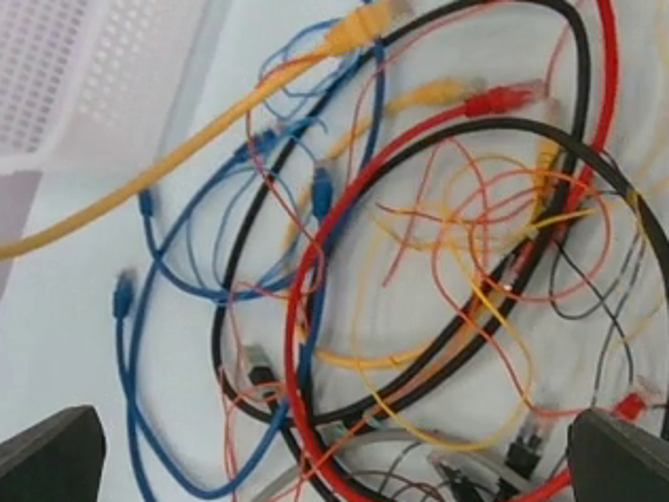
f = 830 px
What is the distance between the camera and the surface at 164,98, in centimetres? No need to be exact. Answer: I'd say 68 centimetres.
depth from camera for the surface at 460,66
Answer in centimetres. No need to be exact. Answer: Maybe 50 centimetres.
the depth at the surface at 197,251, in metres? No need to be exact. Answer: That's 0.61 metres.
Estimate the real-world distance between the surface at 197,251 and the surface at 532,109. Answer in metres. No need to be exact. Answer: I'd say 0.27 metres.
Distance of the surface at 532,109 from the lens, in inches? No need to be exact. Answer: The depth is 18 inches.
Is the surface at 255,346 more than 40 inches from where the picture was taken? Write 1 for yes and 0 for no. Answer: 0
